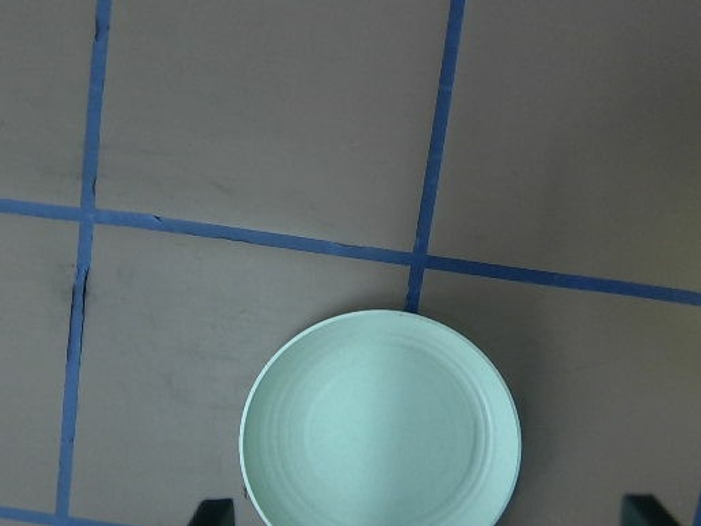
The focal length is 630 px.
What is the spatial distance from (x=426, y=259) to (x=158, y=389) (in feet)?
0.731

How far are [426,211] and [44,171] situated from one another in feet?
0.914

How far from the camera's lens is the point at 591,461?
0.465 metres

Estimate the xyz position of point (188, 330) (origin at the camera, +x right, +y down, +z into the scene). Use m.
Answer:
(-0.120, 0.050, 0.473)

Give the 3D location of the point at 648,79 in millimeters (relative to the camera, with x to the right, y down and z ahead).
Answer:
(209, -129, 437)

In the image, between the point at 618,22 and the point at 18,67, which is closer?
the point at 618,22

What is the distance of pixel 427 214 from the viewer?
17.91 inches

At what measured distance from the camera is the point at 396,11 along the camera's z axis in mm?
444

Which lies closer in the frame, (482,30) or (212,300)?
(482,30)

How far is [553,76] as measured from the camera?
0.441 meters

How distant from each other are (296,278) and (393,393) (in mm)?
111

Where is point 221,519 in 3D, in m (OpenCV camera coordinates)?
(-0.028, 0.055, 0.136)

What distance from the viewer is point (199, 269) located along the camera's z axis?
46.8 cm

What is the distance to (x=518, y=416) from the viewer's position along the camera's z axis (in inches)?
18.31

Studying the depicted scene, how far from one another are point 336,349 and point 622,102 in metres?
0.270

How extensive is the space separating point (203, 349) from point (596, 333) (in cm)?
29.1

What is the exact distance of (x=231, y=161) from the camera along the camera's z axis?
46.0 centimetres

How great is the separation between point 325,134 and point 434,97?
0.267 ft

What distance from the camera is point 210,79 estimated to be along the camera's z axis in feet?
1.495

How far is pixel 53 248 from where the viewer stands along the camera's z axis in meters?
0.474
